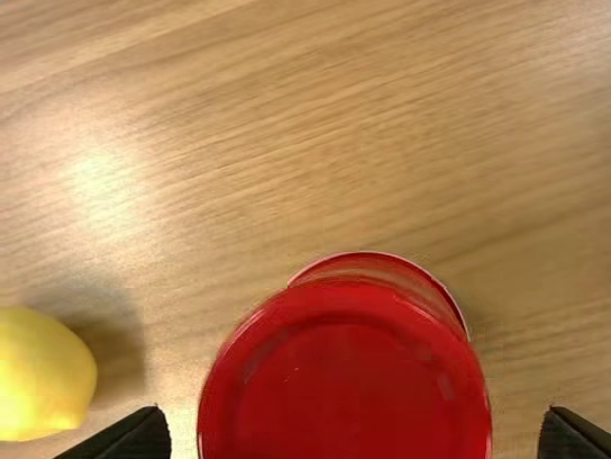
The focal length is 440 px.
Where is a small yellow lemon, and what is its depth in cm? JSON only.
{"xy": [48, 370], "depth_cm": 17.0}
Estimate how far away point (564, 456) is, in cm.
8.4
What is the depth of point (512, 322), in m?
0.20
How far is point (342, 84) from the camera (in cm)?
20.9
